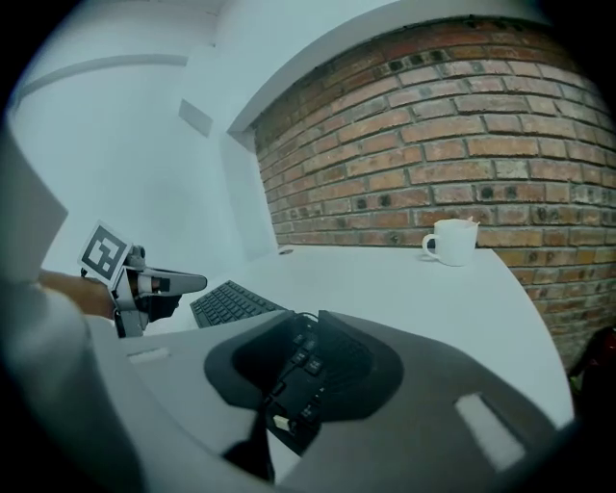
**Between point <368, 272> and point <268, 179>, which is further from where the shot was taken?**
point <268, 179>

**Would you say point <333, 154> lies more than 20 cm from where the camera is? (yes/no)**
Yes

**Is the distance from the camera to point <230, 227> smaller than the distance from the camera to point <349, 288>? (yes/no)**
No

